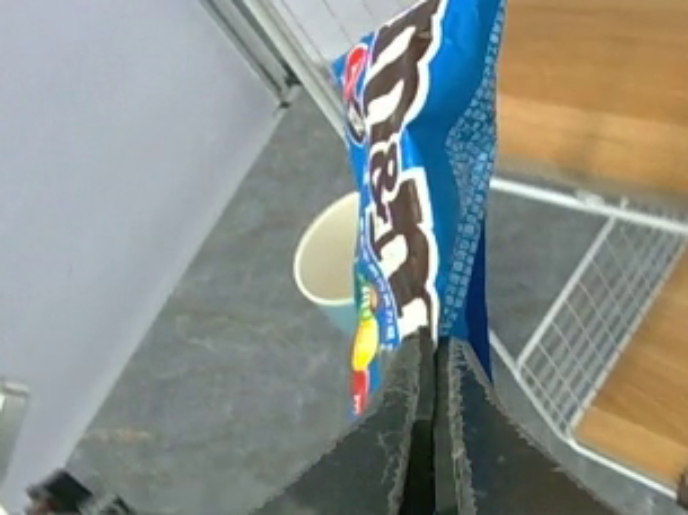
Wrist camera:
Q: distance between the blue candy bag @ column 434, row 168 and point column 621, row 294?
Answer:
34.9 cm
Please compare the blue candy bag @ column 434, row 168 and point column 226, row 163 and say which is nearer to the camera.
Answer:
the blue candy bag @ column 434, row 168
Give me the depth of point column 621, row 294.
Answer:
46.7 cm
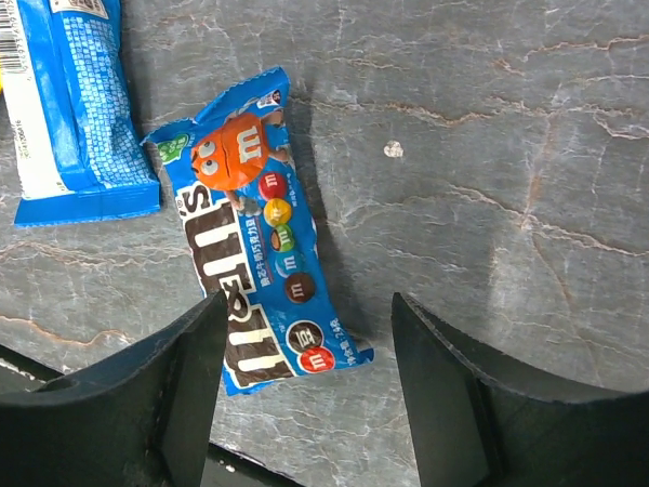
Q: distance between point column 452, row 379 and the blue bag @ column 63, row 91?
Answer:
18.1 cm
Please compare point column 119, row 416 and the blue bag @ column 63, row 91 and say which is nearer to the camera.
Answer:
point column 119, row 416
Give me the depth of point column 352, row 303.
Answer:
17.4 cm
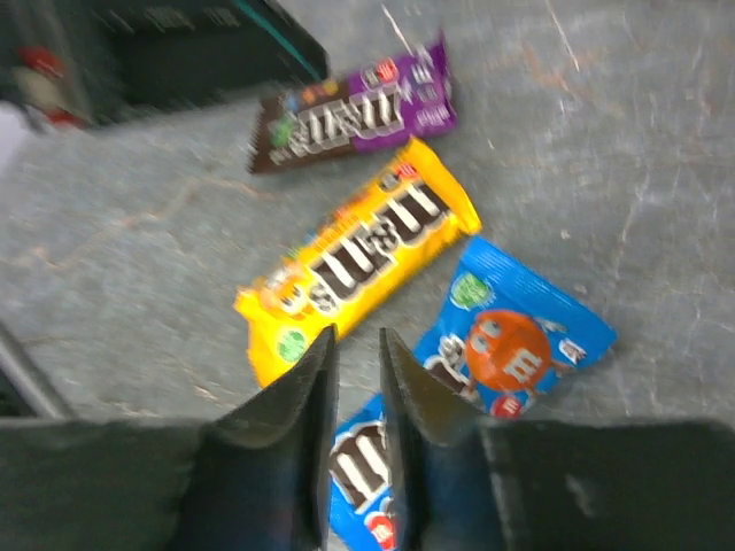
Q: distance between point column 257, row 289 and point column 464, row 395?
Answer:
11.8 cm
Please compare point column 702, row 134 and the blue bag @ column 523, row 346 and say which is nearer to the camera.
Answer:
the blue bag @ column 523, row 346
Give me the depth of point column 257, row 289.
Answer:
23.1 cm
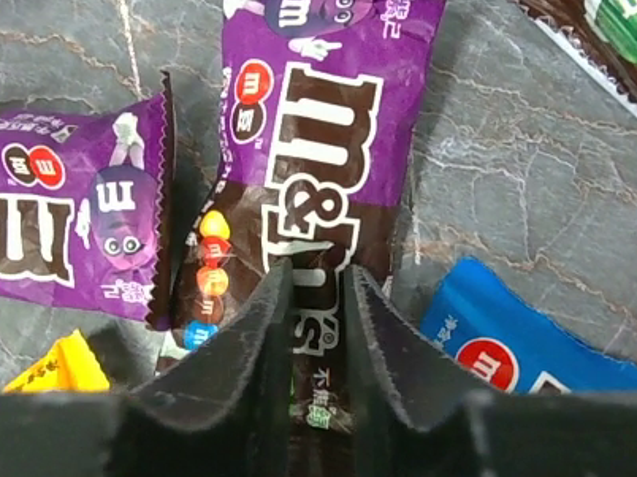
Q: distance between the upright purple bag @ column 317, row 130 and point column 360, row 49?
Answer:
2.2 cm
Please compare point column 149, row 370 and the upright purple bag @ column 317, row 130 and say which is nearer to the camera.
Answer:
the upright purple bag @ column 317, row 130
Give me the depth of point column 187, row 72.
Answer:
17.6 cm
